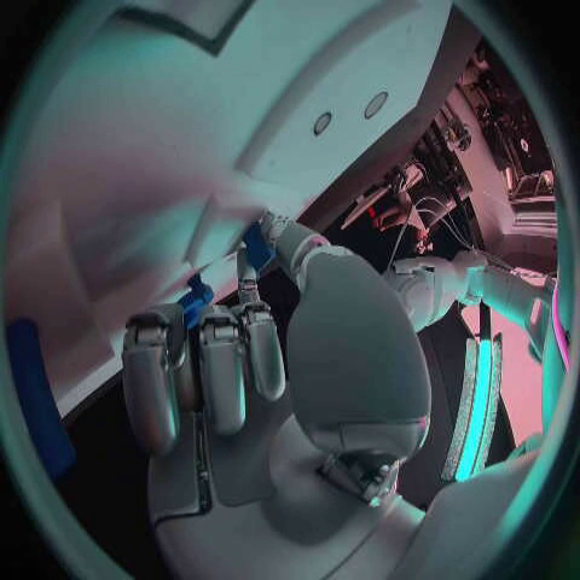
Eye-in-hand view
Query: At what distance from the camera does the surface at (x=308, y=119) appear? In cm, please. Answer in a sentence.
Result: The surface at (x=308, y=119) lies at roughly 6.0 cm from the camera.
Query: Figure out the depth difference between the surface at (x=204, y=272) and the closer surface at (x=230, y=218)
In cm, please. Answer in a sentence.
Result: The surface at (x=204, y=272) is more remote from the camera than the surface at (x=230, y=218) by 5.2 cm.
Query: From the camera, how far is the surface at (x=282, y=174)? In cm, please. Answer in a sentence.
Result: From the lens, the surface at (x=282, y=174) is about 9.1 cm away.
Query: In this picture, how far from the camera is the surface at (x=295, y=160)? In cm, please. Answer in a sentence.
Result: Looking through the camera, the surface at (x=295, y=160) is about 8.7 cm away.
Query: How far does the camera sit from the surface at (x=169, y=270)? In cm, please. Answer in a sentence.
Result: The estimated depth of the surface at (x=169, y=270) from the camera is 9.5 cm.
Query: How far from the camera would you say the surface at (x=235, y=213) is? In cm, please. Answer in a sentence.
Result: The surface at (x=235, y=213) sits 9.3 cm from the camera.
